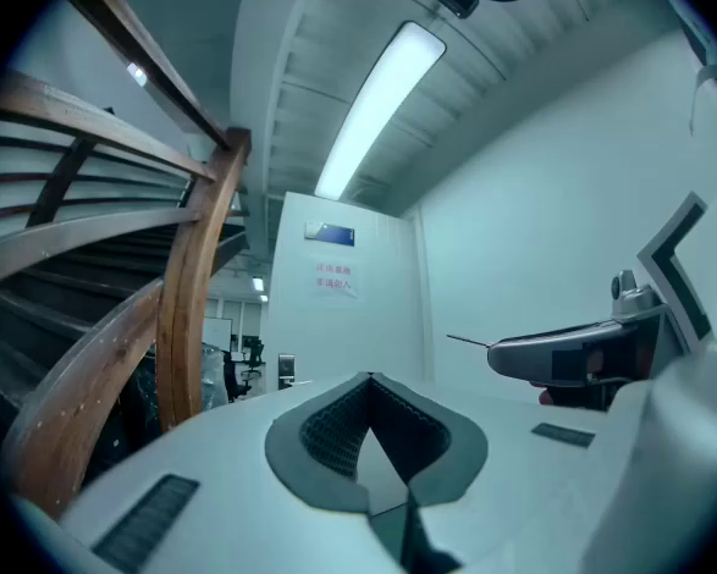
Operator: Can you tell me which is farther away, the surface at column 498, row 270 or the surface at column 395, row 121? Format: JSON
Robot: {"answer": "surface at column 395, row 121"}
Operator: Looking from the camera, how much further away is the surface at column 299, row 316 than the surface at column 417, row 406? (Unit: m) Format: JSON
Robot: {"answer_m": 0.769}
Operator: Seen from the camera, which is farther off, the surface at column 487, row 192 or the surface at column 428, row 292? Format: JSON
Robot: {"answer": "surface at column 428, row 292"}
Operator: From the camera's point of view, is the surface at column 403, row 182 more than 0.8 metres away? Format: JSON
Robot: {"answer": true}
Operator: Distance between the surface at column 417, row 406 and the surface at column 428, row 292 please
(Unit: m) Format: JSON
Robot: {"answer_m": 1.078}
